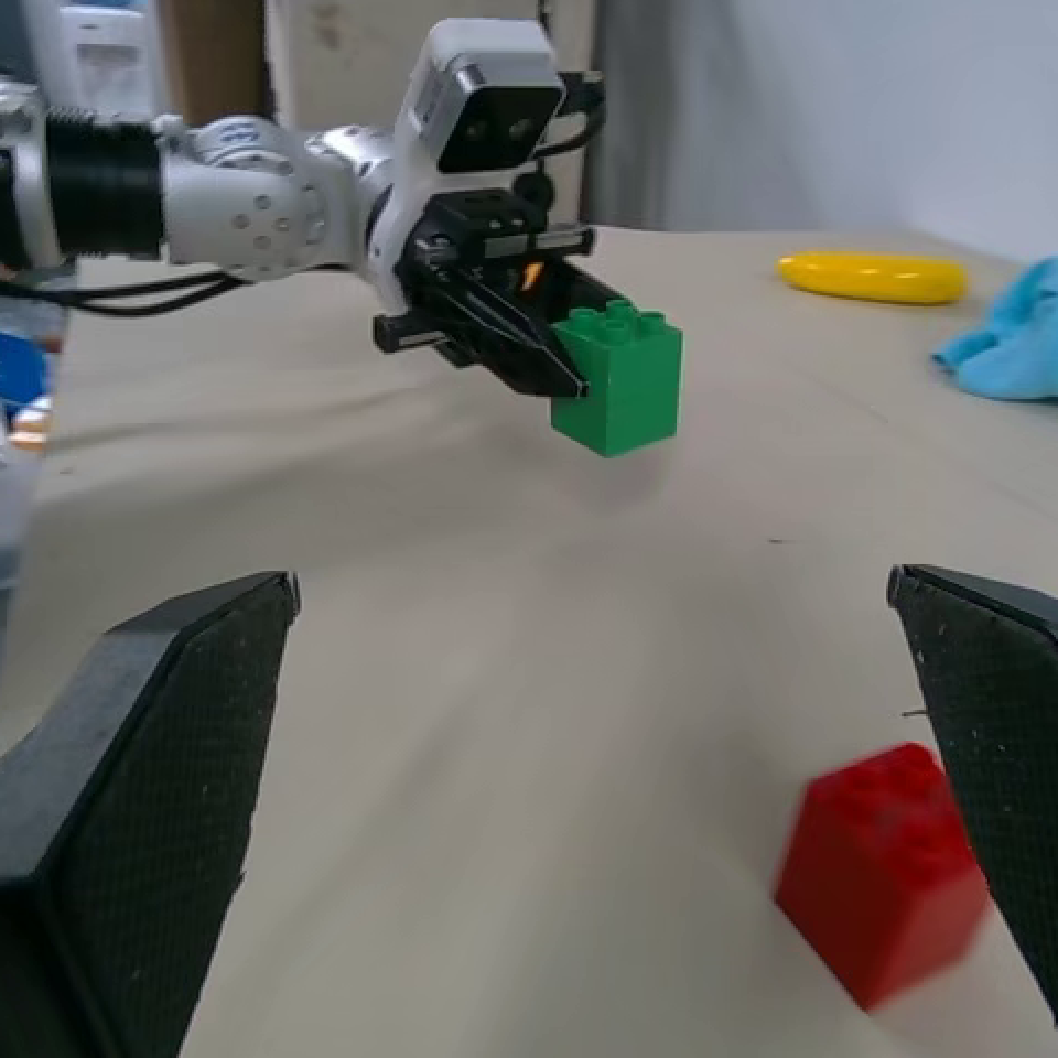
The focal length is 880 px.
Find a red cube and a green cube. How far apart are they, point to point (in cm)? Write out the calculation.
Red cube: at (882, 887), depth ≈ 15.9 cm
Green cube: at (627, 351), depth ≈ 30.9 cm
Offset across the image ≈ 13.3 cm
Depth offset = 30.9 - 15.9 = 15.0 cm
Distance = √(offset across the image² + depth offset²) = √(13.3² + 15.0²) = 20.0 cm
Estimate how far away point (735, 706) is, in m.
0.251
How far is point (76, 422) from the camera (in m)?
0.390
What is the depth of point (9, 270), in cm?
33.3
